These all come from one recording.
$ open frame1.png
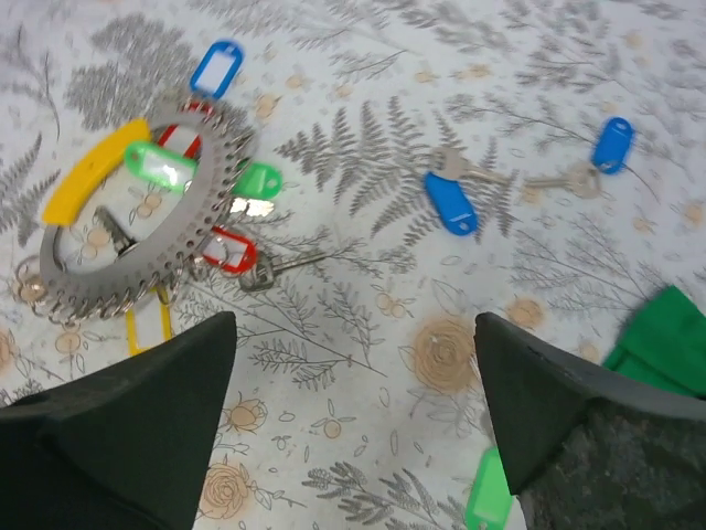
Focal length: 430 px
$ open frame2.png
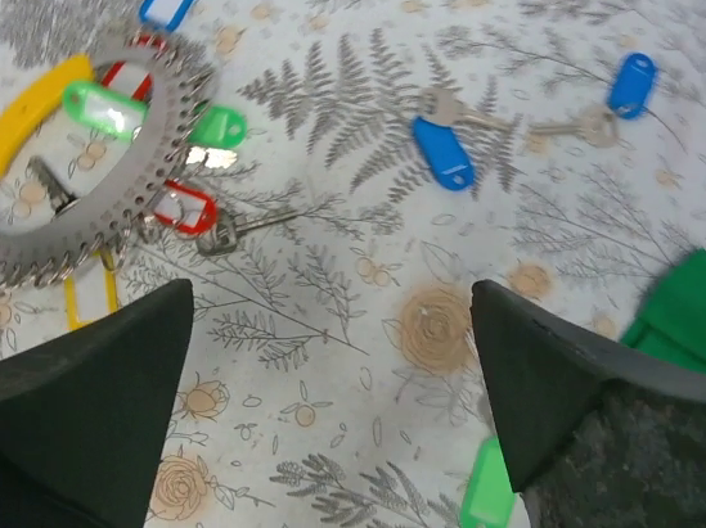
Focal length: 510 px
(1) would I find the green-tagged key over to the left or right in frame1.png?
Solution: Right
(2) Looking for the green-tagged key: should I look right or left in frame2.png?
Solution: Right
